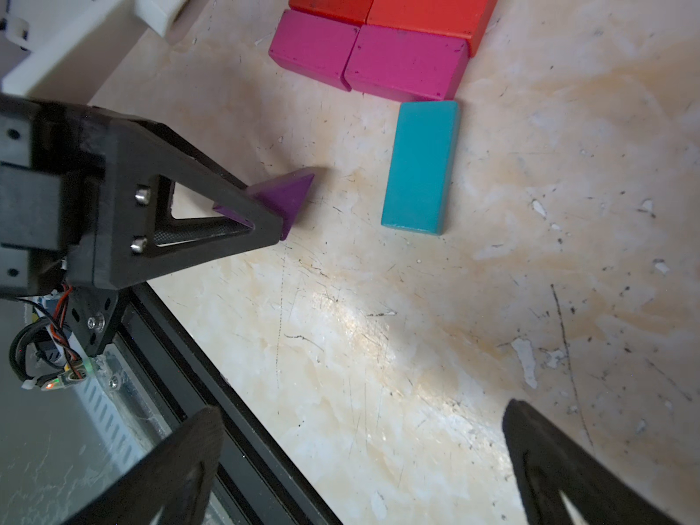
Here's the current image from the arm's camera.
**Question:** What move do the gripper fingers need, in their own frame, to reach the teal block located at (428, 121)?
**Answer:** 0.032 metres to the right, 0.077 metres up, 0.097 metres forward

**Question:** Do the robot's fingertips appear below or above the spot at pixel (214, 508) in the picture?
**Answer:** above

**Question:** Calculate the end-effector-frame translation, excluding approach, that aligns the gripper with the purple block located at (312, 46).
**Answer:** 0.031 metres to the left, 0.112 metres up

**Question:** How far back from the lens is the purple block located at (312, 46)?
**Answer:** 0.178 metres

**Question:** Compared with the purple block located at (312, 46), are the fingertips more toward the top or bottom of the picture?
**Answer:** bottom

